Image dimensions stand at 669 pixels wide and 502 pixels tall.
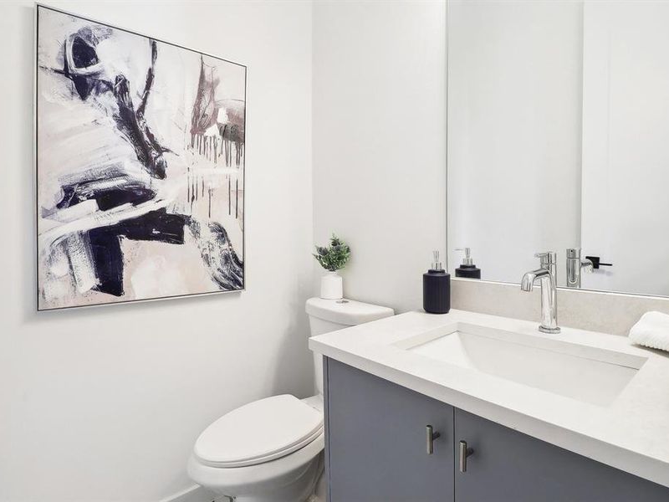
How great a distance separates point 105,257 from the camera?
4.12ft

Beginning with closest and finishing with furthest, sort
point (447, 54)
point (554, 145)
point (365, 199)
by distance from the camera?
1. point (554, 145)
2. point (447, 54)
3. point (365, 199)

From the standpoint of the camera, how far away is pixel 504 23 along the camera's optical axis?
47.4 inches

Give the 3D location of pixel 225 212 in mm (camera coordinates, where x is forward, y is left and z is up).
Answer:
(1531, 438, 156)

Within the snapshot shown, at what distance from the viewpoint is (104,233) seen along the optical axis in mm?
1250

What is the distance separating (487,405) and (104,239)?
122cm

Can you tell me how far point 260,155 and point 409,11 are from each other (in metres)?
0.80

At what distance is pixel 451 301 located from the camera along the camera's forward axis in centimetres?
132

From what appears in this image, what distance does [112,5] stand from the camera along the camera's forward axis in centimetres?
126

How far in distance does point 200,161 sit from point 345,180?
606 millimetres

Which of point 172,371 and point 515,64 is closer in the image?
point 515,64

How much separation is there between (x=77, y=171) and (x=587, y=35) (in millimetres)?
1541

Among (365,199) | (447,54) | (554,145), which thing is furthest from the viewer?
(365,199)

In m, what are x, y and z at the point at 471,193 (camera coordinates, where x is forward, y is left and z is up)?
(1.29, -0.46, 0.19)

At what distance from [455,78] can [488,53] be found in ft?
0.41

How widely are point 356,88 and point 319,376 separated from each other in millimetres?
1215

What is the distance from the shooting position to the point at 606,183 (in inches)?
39.6

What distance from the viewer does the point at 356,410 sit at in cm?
90

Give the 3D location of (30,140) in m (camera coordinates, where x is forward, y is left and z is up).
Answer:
(1.14, 0.91, 0.33)

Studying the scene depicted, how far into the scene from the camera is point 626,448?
481mm

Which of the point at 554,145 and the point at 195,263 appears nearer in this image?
the point at 554,145

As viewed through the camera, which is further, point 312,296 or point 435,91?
point 312,296

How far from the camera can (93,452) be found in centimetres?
127
